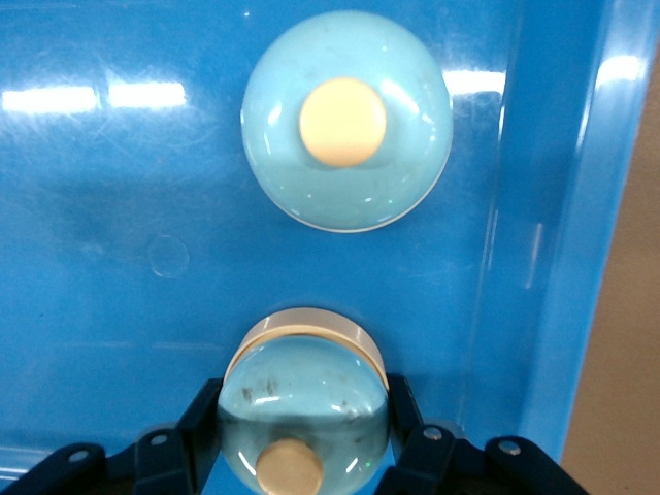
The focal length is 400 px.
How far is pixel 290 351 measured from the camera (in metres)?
0.127

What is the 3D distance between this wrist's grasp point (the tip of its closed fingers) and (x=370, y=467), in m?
0.047

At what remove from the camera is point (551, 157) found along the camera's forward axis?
11.1cm

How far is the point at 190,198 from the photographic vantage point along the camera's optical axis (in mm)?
141

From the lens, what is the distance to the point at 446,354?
0.487ft

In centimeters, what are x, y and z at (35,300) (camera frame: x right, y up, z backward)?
(-11.6, -2.0, -15.4)

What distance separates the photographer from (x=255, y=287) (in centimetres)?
14.7

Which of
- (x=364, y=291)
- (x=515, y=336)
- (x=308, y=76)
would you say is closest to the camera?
(x=308, y=76)

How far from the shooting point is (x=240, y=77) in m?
0.130

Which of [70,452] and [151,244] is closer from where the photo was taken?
[70,452]

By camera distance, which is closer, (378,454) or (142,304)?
(378,454)

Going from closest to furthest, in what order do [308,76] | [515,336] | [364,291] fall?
[308,76] < [515,336] < [364,291]

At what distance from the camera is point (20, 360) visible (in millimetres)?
161

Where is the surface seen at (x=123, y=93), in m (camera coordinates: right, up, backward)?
(-0.070, 0.052, -0.133)

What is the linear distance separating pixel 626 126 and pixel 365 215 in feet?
0.227

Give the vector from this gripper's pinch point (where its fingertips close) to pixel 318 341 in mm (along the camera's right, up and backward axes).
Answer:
(6, 30, 34)

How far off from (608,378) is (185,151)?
17.7 centimetres

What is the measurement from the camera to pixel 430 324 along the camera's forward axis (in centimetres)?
14.6

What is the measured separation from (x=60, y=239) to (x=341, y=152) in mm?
119

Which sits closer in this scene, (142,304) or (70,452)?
(70,452)

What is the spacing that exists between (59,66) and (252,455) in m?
0.141

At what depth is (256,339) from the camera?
13.8 cm

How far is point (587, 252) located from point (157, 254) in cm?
13.9

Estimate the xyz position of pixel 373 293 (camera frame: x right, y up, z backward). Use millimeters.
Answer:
(15, -16, -145)

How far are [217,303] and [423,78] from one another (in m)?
0.104

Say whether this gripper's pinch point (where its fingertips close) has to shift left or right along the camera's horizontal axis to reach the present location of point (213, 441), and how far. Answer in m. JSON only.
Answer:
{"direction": "left", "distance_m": 0.030}
